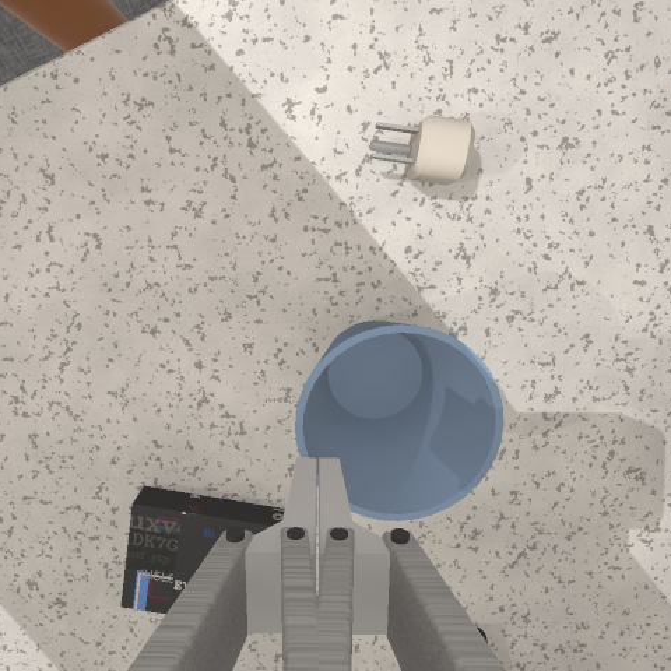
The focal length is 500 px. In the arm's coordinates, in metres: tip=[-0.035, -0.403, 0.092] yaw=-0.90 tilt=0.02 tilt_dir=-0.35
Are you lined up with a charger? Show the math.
Charger: at (431, 148)
Going straight down, the gripper lands at: (316, 454)
Gap right in the picture: about 0.047 m
Gap up in the picture: about 0.121 m
Picture right, in the arm's axes = (cos(yaw), sin(yaw)) = (cos(-0.90), sin(-0.90)) = (0.622, -0.783)
Picture up, in the arm's axes = (-sin(yaw), cos(yaw)) = (0.783, 0.622)
Move = gap right * picture right + gap up * picture up = 0.047 * (0.622, -0.783) + 0.121 * (0.783, 0.622) = (0.124, 0.038) m
Goal = tip + move = (-0.035, -0.403) + (0.124, 0.038) = (0.089, -0.365) m
Distance to move = sqrt(0.124^2 + 0.038^2) = 0.130 m
Lined up (within 0.02 m)? 0.130 >= 0.02, so no
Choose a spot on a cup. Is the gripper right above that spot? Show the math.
Cup: at (401, 418)
Going straight down, the gripper lands at: (316, 454)
Gap right in the picture: about 0.044 m
Gap up in the picture: about -0.007 m (measured in the arm's xy plane; from this camera angle, the point appears above the landing spot)
Picture right, in the arm's axes = (cos(yaw), sin(yaw)) = (cos(-0.90), sin(-0.90)) = (0.622, -0.783)
Picture up, in the arm's axes = (-sin(yaw), cos(yaw)) = (0.783, 0.622)
Move = gap right * picture right + gap up * picture up = 0.044 * (0.622, -0.783) + (-0.007) * (0.783, 0.622) = (0.022, -0.039) m
Goal = tip + move = (-0.035, -0.403) + (0.022, -0.039) = (-0.013, -0.442) m
Distance to move = sqrt(0.022^2 + (-0.039)^2) = 0.045 m
Lined up (within 0.02 m)? 0.045 >= 0.02, so no
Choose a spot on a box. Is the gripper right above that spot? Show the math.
Box: at (179, 541)
Going straight down, the gripper lands at: (316, 454)
Gap right in the picture: about -0.072 m
Gap up in the picture: about -0.071 m
Picture right, in the arm's axes = (cos(yaw), sin(yaw)) = (cos(-0.90), sin(-0.90)) = (0.622, -0.783)
Picture up, in the arm's axes = (-sin(yaw), cos(yaw)) = (0.783, 0.622)
Move = gap right * picture right + gap up * picture up = -0.072 * (0.622, -0.783) + (-0.071) * (0.783, 0.622) = (-0.100, 0.012) m
Goal = tip + move = (-0.035, -0.403) + (-0.100, 0.012) = (-0.135, -0.391) m
Distance to move = sqrt((-0.100)^2 + 0.012^2) = 0.101 m
Lined up (within 0.02 m)? 0.101 >= 0.02, so no
